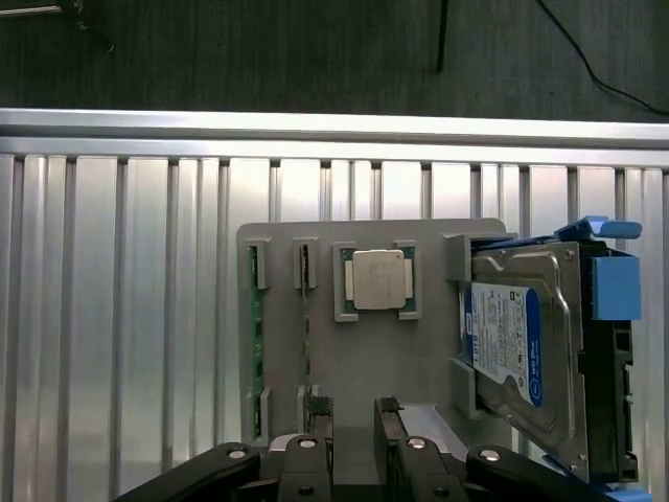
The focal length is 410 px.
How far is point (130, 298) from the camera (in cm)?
31.5
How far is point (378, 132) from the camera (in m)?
0.326
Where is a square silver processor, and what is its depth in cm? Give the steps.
Location: (379, 274)
Edges: (379, 250), (379, 309)
Size in the image = 309 - 250 = 59 px
Real size ≈ 4.3 cm
Distance from the camera = focal length · real size / size in the image = 410 · 4.3 / 59 = 29.9 cm
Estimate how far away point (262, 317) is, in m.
0.311
